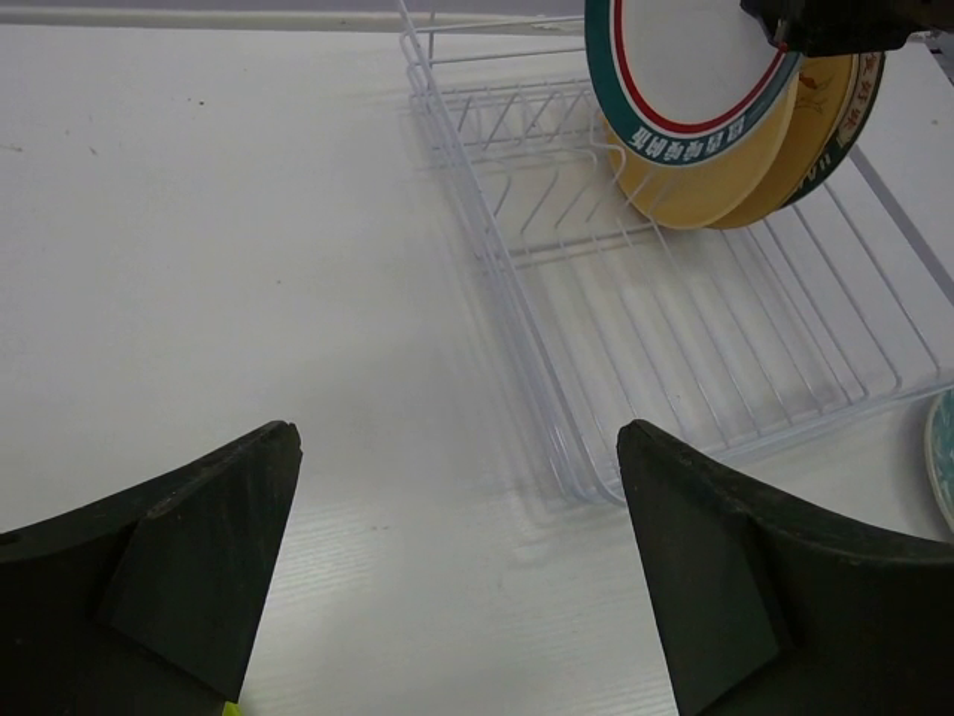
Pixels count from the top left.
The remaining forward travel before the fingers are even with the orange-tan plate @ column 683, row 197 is 0.310 m.
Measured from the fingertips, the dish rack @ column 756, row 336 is 0.416 m away.
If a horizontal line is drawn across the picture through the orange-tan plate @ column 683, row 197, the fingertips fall below it.
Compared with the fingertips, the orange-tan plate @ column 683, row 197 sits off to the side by 0.166 m to the right.
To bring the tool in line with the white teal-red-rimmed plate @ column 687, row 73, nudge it right.
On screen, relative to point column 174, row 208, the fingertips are lower.
